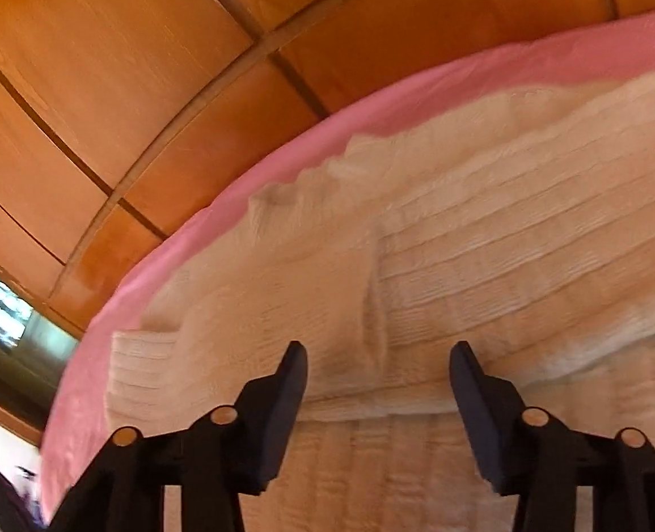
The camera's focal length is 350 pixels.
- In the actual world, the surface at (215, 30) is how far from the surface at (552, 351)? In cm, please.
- around 42.9 cm
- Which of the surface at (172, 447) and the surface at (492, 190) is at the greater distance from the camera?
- the surface at (492, 190)
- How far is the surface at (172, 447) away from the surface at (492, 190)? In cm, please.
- around 15.7 cm
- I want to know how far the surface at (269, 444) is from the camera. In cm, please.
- around 7.8 cm
